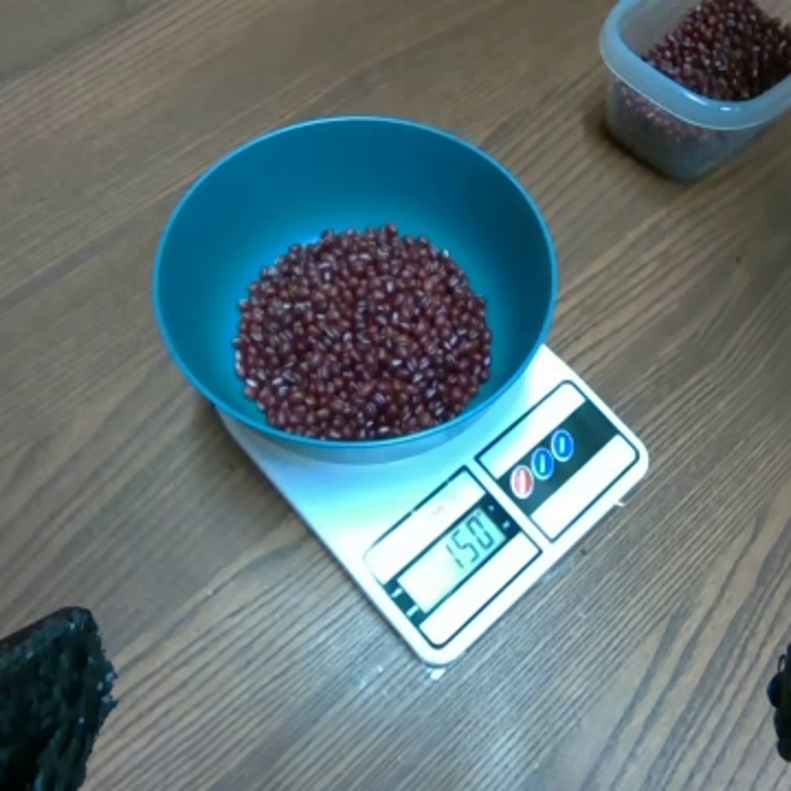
<question>Nearer to the end effector: the blue bowl located at (339, 174) or the white scale located at (447, 524)?</question>
<answer>The white scale is the closer one.</answer>
